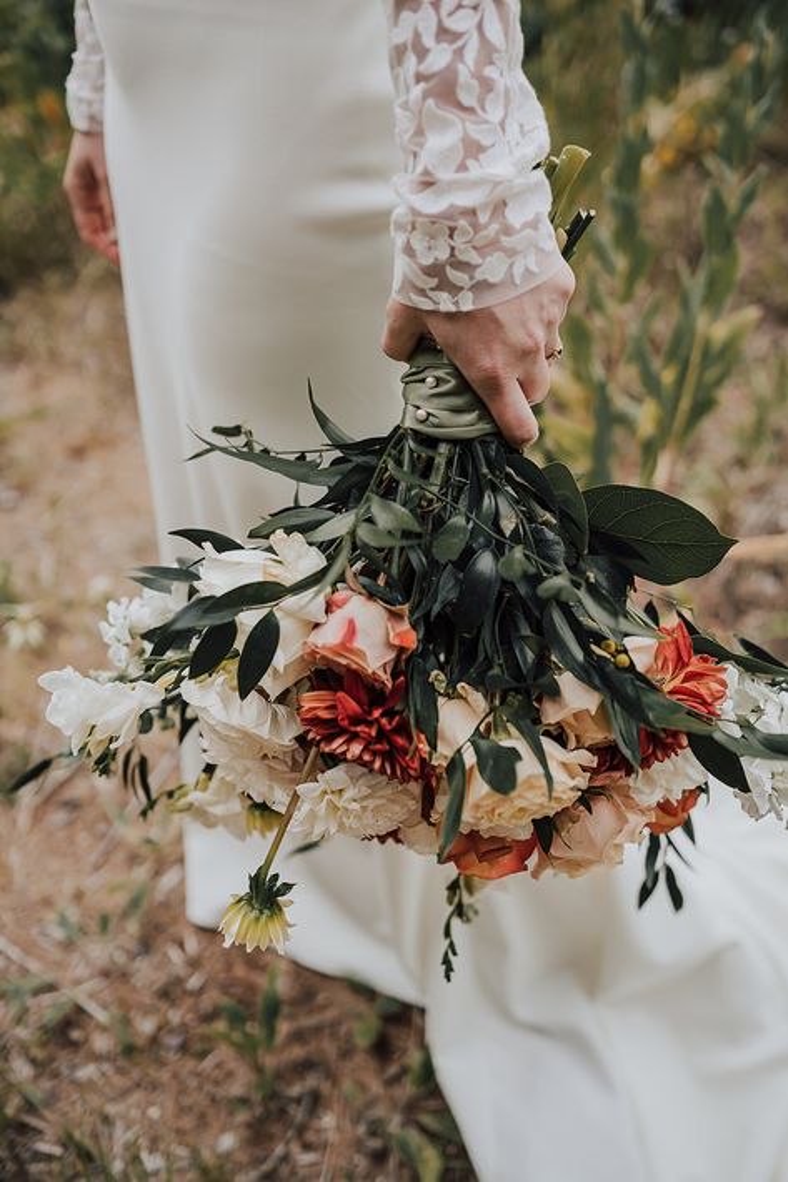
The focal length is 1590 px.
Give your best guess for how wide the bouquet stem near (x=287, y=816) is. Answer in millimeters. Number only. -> 5
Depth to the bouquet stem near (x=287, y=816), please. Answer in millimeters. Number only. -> 796
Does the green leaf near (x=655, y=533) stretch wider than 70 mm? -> no
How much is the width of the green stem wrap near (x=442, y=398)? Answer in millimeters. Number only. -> 53
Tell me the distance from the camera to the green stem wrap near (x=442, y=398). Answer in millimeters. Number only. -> 816
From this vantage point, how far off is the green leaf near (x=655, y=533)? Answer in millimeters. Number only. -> 784
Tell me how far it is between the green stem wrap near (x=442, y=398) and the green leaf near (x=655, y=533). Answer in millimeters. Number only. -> 130
